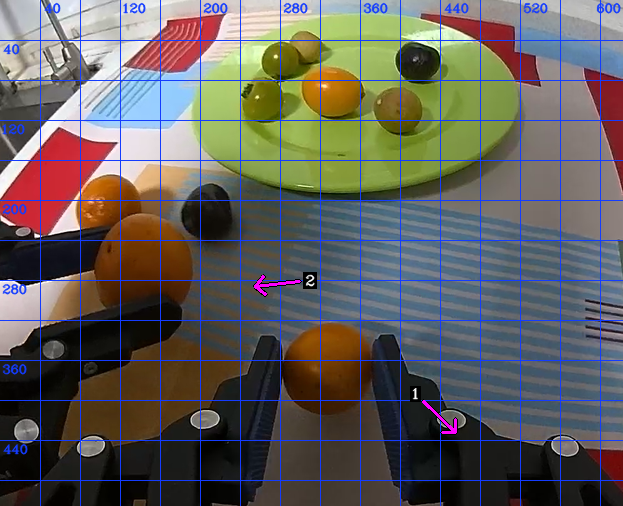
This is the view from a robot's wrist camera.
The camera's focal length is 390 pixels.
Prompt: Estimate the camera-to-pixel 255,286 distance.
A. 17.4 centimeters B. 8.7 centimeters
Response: A

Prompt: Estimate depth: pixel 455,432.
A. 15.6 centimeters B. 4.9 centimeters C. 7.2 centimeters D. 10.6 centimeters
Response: C

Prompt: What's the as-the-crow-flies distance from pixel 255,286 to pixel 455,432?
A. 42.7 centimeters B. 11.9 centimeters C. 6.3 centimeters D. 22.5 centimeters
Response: B

